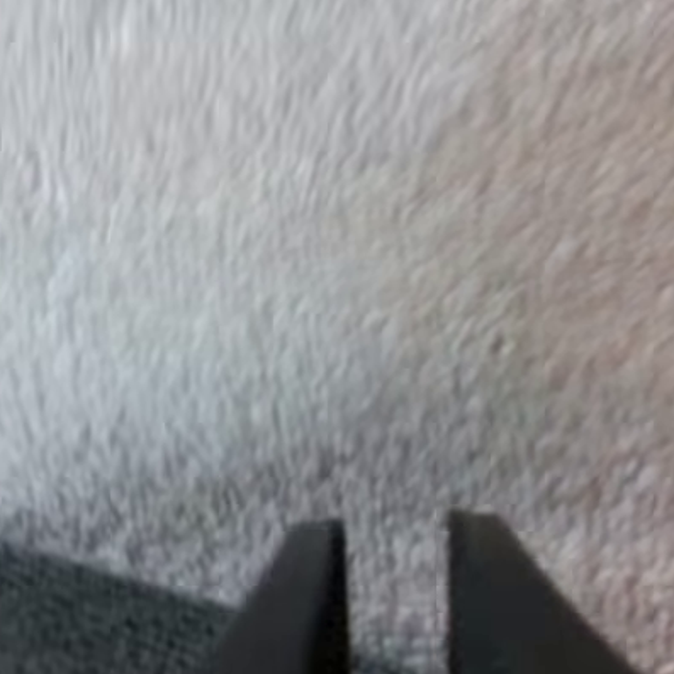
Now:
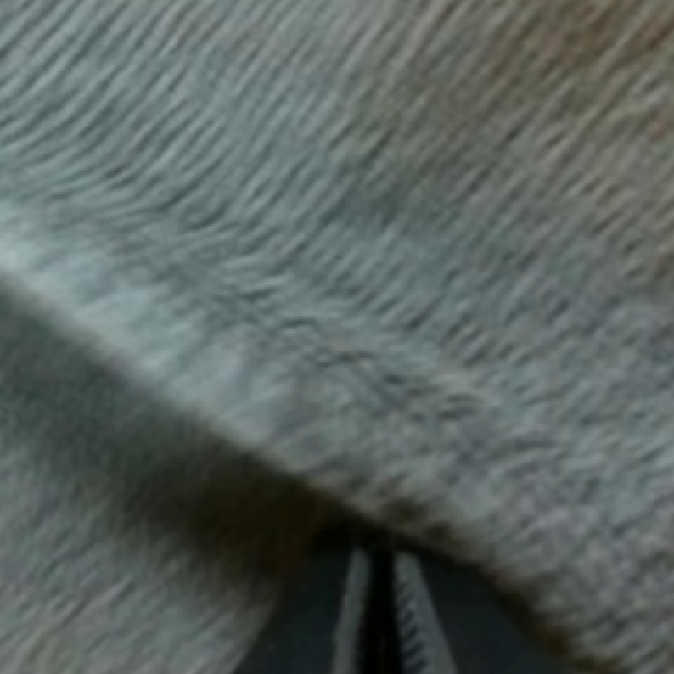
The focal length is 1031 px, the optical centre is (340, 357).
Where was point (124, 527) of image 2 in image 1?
out of view
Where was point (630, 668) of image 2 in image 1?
out of view
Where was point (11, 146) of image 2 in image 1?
out of view
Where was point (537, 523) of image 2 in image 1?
out of view
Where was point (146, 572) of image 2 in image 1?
out of view
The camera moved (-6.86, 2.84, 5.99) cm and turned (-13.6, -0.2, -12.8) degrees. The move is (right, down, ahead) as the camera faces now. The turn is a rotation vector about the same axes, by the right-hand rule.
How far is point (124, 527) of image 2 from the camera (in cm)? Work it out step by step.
Match in image 1: out of view, so can't triangulate
Estimated depth ~ 13.8 cm
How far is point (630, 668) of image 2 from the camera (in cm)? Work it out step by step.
Match in image 1: out of view, so can't triangulate
Estimated depth ~ 12.1 cm
